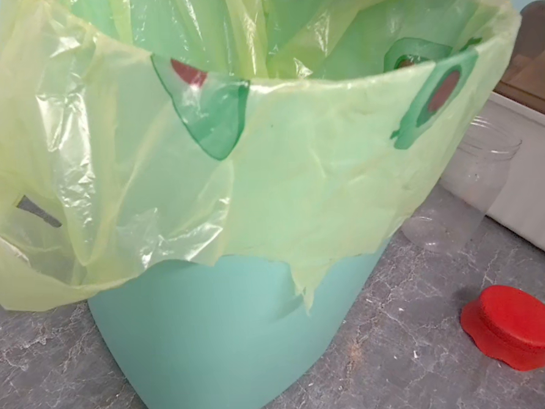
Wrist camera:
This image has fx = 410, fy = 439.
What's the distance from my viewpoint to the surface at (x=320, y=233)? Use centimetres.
18 centimetres.
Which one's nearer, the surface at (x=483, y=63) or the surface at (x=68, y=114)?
The surface at (x=68, y=114).
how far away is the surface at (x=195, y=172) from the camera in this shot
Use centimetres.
12 centimetres.
